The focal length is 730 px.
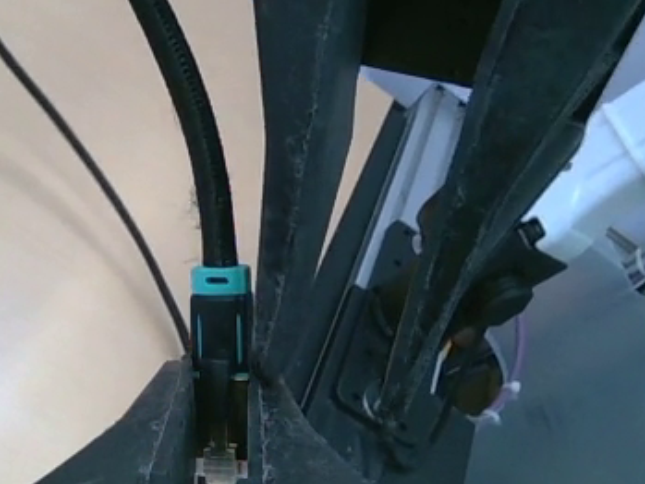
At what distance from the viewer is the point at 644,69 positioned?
0.70 m

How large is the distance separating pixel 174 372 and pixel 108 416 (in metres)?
0.28

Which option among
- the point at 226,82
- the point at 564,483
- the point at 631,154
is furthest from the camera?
the point at 226,82

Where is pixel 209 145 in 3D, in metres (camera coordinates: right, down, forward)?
(-0.021, -0.018, 0.136)

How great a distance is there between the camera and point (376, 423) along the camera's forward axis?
483mm

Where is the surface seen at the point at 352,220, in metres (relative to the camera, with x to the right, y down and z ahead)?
(0.023, -0.017, 0.605)

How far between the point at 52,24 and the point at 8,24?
3.5 cm

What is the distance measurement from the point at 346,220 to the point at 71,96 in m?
0.23

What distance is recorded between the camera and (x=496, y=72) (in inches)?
4.34

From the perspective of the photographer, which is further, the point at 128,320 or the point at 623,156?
the point at 128,320

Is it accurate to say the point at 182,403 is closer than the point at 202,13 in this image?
Yes

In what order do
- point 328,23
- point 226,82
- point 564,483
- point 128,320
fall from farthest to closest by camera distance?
point 226,82 > point 564,483 > point 128,320 > point 328,23

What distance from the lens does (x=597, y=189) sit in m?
0.41

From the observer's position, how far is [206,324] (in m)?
0.14

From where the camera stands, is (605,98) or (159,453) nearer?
(159,453)

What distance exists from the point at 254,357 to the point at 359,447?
13.84 inches

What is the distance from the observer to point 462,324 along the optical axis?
48.0 cm

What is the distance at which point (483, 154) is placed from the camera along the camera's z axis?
113mm

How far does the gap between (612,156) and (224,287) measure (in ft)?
1.06

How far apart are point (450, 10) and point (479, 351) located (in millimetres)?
463

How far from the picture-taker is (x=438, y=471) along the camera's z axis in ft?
1.61

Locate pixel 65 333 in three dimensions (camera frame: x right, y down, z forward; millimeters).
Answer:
(-148, 53, 403)

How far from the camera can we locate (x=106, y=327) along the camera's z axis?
420 mm
